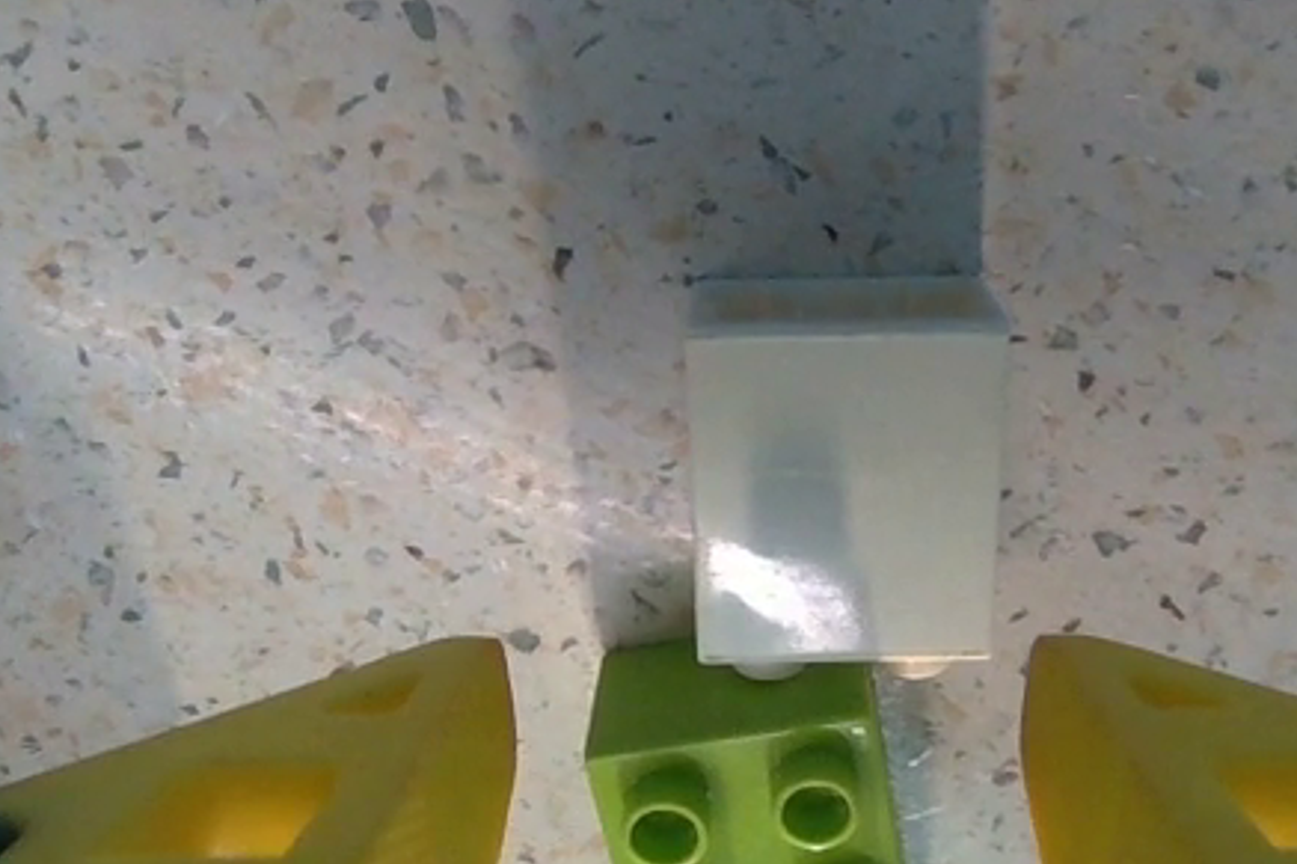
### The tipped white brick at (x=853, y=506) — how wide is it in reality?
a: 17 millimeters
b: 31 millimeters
b

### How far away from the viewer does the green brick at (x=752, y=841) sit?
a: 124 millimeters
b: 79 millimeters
a

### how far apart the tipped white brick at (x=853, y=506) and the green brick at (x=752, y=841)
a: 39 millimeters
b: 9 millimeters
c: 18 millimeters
a

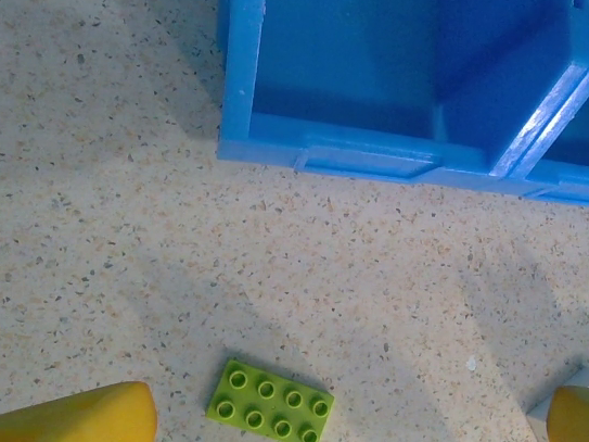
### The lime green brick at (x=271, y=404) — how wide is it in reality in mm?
31 millimeters

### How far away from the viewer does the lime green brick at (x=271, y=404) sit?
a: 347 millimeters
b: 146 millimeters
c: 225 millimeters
c

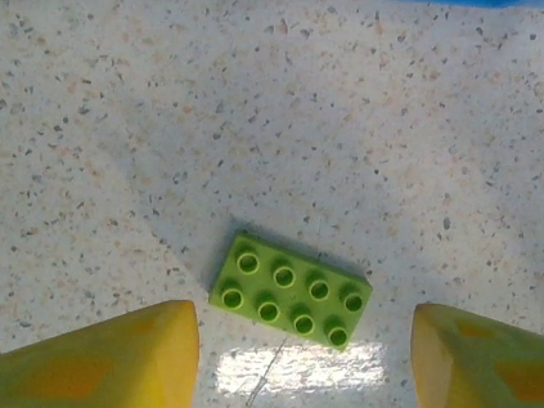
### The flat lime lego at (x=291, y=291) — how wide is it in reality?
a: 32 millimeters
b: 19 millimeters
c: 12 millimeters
a

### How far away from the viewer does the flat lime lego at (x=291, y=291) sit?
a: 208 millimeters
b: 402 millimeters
a

